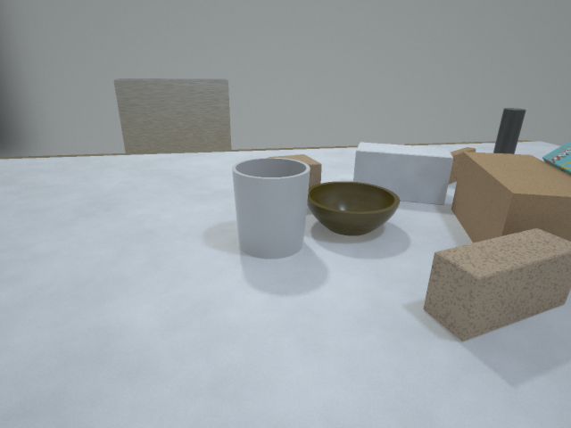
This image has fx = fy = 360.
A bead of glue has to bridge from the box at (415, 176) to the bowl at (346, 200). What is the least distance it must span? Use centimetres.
approximately 3.9 cm
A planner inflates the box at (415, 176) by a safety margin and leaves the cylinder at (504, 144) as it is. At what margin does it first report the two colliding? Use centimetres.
approximately 14.8 cm
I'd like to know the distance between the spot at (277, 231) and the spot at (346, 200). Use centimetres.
approximately 11.0 cm
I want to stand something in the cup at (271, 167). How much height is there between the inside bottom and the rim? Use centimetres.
approximately 5.7 cm
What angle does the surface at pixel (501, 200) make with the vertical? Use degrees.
approximately 0°
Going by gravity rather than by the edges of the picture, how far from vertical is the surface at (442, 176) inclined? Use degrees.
approximately 0°
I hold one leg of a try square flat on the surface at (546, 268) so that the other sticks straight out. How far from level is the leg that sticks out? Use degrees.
approximately 0°
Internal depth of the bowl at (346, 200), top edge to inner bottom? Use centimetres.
approximately 2.5 cm
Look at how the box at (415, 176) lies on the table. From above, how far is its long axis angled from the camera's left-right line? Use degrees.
approximately 16°
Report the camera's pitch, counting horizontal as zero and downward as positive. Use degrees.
approximately 23°
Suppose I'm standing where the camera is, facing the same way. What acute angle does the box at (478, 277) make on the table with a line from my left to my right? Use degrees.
approximately 23°
